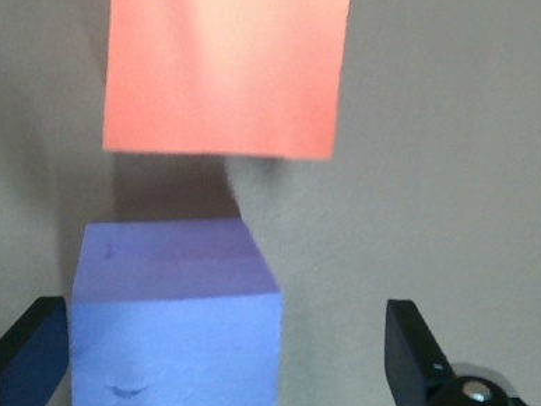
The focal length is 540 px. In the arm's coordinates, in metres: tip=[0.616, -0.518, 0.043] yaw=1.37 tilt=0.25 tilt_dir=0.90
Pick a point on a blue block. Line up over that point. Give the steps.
Blue block: pixel (176, 308)
Spot straight below the gripper: (226, 330)
Error right in the image ~ -0.014 m
Error up in the image ~ 0.014 m
Image right, in the arm's axes = (cos(yaw), sin(yaw)) = (cos(1.37), sin(1.37)) = (0.199, 0.980)
Image up, in the arm's axes = (-sin(yaw), cos(yaw)) = (-0.980, 0.199)
Move = error right * image right + error up * image up = -0.014 * (0.199, 0.980) + 0.014 * (-0.980, 0.199) = (-0.017, -0.011) m
Goal = tip + move = (0.616, -0.518) + (-0.017, -0.011) = (0.599, -0.529) m
Length of the move = sqrt((-0.017)**2 + (-0.011)**2) = 0.02025 m
Already lined up (within 0.02 m)? 0.02025 >= 0.02, so no
